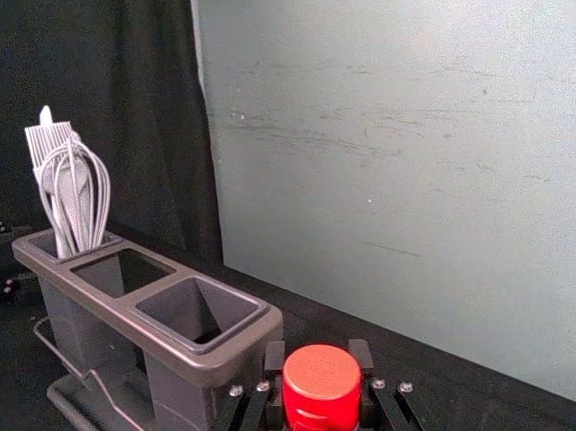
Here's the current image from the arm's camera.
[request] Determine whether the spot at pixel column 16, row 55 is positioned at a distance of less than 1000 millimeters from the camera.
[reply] Yes.
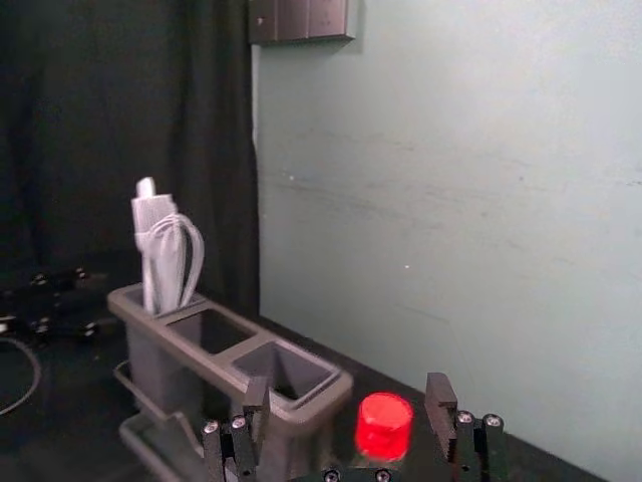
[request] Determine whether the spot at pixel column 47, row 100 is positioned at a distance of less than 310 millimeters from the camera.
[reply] No.
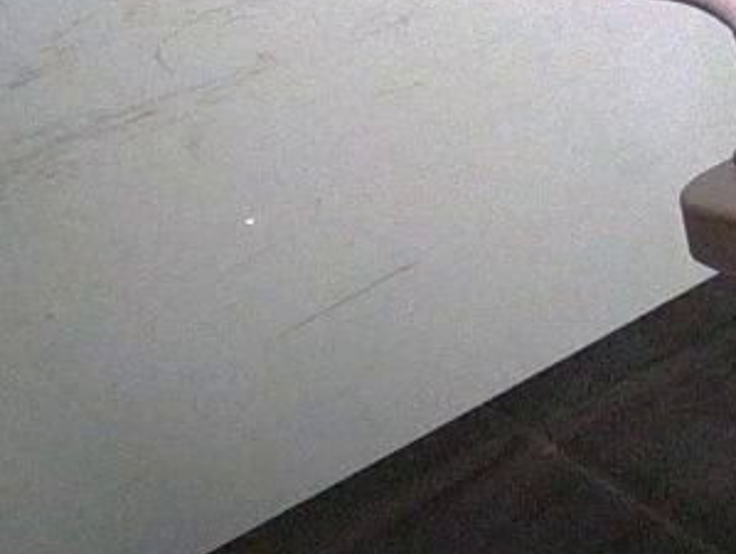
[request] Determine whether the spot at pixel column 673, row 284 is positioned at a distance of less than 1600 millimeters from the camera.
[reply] Yes.
